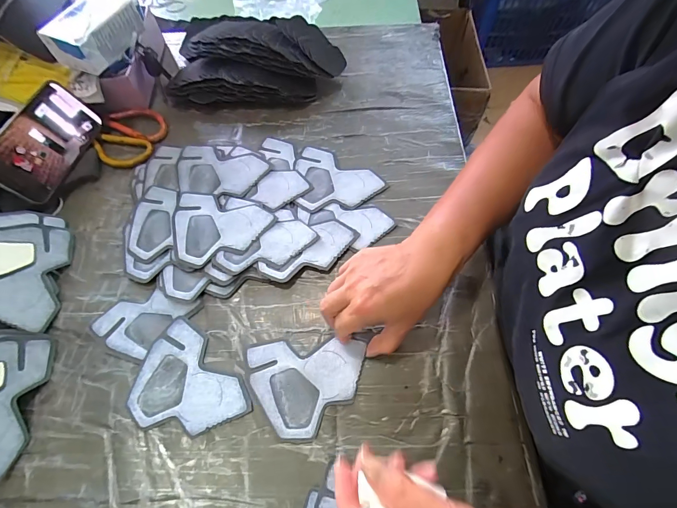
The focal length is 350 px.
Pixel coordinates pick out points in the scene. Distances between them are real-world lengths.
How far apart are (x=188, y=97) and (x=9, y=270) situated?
0.31 m

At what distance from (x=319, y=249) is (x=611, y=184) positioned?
0.922 feet

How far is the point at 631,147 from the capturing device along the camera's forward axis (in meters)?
0.19

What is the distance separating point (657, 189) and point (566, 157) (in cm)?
6.6

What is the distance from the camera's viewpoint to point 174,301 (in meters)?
0.40

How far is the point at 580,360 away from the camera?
215 mm

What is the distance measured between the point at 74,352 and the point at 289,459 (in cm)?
26.1

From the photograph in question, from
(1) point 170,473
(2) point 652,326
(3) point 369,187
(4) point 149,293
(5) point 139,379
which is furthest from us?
(3) point 369,187

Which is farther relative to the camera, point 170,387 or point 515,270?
point 170,387

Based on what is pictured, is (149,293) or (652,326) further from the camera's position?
(149,293)

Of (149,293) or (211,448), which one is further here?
(149,293)

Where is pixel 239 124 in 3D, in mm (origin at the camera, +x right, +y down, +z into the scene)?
(-148, -194, 521)

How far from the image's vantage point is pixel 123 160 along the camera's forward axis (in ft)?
1.57

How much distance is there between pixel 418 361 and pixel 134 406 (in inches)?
11.45

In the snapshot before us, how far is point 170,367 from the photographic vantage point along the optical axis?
367 millimetres

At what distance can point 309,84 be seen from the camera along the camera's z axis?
20.48 inches

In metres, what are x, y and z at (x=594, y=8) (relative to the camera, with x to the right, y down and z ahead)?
(1.113, -1.067, 1.510)

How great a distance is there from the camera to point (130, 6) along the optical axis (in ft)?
1.45

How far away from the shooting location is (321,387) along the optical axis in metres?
0.35

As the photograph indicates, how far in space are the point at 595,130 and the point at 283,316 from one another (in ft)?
1.04

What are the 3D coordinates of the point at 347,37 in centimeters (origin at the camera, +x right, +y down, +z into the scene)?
(1.5, -37.5, 60.2)

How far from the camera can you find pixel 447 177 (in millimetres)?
461

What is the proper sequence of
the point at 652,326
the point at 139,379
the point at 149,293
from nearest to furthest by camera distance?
the point at 652,326 → the point at 139,379 → the point at 149,293
